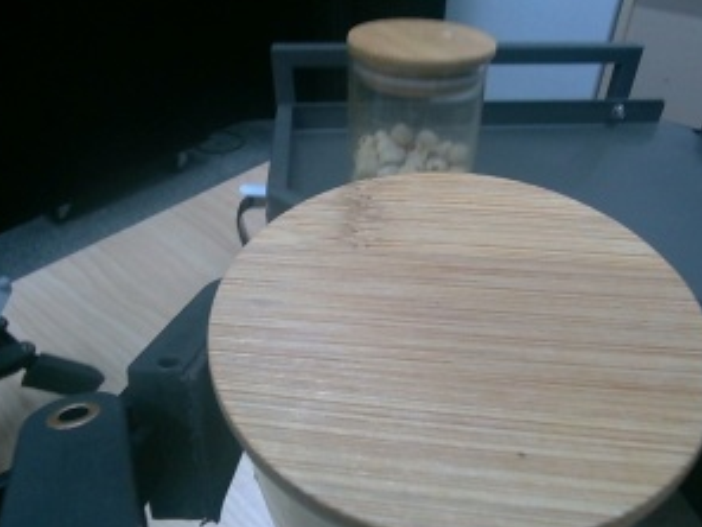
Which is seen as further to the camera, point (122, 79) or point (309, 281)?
point (122, 79)

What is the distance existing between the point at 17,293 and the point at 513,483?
442 mm

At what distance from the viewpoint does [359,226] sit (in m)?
0.090

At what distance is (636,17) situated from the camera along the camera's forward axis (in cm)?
130.6

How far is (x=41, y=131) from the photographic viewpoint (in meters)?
1.414

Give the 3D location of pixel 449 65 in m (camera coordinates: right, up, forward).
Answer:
(0.039, 0.078, 0.200)

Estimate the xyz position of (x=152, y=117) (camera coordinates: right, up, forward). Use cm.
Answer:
(-59.5, 44.2, 161.2)

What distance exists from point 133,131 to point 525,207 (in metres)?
1.693

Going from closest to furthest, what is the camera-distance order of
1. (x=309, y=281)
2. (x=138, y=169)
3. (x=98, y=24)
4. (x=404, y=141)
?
(x=309, y=281) < (x=404, y=141) < (x=98, y=24) < (x=138, y=169)

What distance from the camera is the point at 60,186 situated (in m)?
1.511

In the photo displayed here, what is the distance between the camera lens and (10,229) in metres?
1.441

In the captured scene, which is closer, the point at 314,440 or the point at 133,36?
the point at 314,440

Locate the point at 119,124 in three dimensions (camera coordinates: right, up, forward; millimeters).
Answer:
(-669, 404, 1556)

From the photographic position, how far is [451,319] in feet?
0.237

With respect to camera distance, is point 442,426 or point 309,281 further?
point 309,281

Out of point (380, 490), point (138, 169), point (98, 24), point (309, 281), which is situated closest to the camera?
point (380, 490)

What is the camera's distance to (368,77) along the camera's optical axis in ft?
0.696

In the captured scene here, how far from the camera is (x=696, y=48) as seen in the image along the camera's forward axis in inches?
49.20

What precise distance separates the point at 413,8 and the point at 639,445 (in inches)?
63.91

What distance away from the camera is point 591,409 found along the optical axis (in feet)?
0.196

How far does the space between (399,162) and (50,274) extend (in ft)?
1.076

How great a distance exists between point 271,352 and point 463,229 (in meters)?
0.039

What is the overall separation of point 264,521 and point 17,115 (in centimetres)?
144.9
